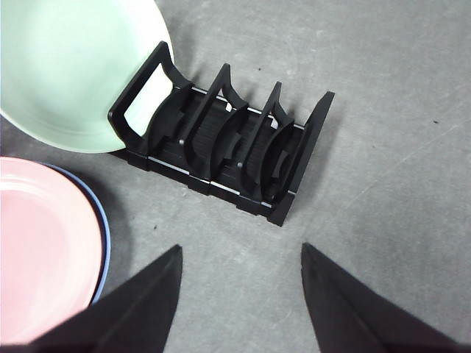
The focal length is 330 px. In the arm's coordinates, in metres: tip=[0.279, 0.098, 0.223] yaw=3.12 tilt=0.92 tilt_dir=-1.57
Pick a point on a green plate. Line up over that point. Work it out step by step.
Green plate: pixel (70, 66)
Spot straight below the gripper: (244, 326)
Gap right in the image ~ -0.169 m
Gap up in the image ~ 0.216 m
Image right, in the arm's axes = (cos(yaw), sin(yaw)) = (cos(3.12), sin(3.12)) = (-1.000, 0.022)
Image up, in the arm's axes = (-sin(yaw), cos(yaw)) = (-0.022, -1.000)
Move = gap right * image right + gap up * image up = -0.169 * (-1.000, 0.022) + 0.216 * (-0.022, -1.000) = (0.164, -0.220) m
Goal = tip + move = (0.279, 0.098) + (0.164, -0.220) = (0.443, -0.122) m
Length of the move = sqrt(0.164**2 + (-0.220)**2) = 0.274 m
Lined up already (within 0.02 m)? 0.274 >= 0.02, so no
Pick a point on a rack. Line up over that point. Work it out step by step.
Rack: pixel (221, 148)
Spot straight below the gripper: (244, 326)
Gap right in the image ~ -0.026 m
Gap up in the image ~ 0.169 m
Image right, in the arm's axes = (cos(yaw), sin(yaw)) = (cos(3.12), sin(3.12)) = (-1.000, 0.022)
Image up, in the arm's axes = (-sin(yaw), cos(yaw)) = (-0.022, -1.000)
Move = gap right * image right + gap up * image up = -0.026 * (-1.000, 0.022) + 0.169 * (-0.022, -1.000) = (0.022, -0.170) m
Goal = tip + move = (0.279, 0.098) + (0.022, -0.170) = (0.301, -0.072) m
Length of the move = sqrt(0.022**2 + (-0.170)**2) = 0.171 m
Lined up already (within 0.02 m)? 0.171 >= 0.02, so no
